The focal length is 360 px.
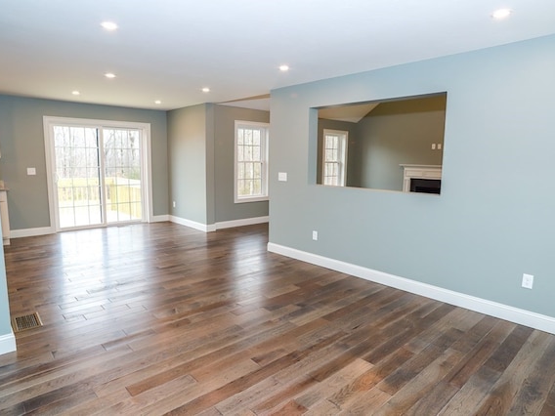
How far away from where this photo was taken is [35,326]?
10.0 ft

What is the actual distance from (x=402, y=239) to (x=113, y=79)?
4144 mm

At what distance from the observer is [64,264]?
4817 mm

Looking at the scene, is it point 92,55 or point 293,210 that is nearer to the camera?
point 92,55

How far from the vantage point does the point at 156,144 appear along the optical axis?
787 cm

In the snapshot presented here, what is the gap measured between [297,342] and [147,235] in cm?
458

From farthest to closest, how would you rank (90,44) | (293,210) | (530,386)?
(293,210) → (90,44) → (530,386)

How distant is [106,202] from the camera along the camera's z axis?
7422 mm

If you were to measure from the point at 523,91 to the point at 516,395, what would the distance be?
2398mm

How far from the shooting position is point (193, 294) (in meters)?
3.82

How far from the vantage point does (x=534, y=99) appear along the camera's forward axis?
3.00 meters

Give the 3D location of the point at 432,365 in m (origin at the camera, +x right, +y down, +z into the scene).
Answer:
(1.10, 1.12, 2.54)

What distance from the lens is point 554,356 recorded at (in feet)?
8.73

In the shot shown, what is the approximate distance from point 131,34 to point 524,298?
13.4 feet

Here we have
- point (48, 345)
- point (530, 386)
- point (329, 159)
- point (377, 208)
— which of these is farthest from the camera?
point (329, 159)

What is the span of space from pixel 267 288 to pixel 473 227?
2194 mm

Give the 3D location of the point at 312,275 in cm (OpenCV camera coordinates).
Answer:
(43, 84, 446)

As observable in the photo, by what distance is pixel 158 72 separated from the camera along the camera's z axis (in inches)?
170

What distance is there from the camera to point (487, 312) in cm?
337

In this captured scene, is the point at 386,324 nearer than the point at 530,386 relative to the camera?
No

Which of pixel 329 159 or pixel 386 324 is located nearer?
pixel 386 324

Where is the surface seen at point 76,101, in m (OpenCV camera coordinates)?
(-3.69, -1.97, 6.67)

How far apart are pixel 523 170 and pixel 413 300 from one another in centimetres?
159
